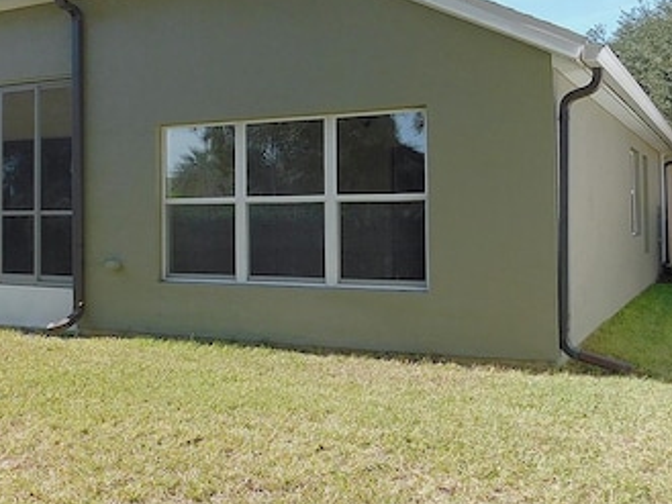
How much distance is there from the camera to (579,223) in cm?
778

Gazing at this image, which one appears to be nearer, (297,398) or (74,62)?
(297,398)

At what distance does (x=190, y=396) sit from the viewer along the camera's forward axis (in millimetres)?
5421

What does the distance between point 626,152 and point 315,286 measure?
21.0 ft

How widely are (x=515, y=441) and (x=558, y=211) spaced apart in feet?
8.59

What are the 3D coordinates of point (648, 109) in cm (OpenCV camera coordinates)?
(426, -202, 1087)

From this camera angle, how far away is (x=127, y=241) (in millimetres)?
7995

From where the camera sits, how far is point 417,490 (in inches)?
153

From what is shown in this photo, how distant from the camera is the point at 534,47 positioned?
257 inches

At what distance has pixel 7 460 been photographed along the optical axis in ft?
13.3

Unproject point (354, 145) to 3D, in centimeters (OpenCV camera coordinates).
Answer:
(16, -104, 720)

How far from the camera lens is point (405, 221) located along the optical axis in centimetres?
714

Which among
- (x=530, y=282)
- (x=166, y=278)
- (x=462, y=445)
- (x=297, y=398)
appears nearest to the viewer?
(x=462, y=445)

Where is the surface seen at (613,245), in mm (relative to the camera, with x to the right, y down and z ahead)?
(3529, -117, 10253)

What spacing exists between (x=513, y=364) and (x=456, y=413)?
1.73 meters

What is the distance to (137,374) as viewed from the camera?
6.08 m

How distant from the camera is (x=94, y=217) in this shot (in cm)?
810

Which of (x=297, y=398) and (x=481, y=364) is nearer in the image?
(x=297, y=398)

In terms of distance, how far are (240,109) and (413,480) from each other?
177 inches

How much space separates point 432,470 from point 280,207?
3.84 meters

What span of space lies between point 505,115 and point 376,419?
10.0ft

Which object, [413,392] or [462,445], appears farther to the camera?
[413,392]

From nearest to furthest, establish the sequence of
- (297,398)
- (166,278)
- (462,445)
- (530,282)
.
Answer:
(462,445) → (297,398) → (530,282) → (166,278)
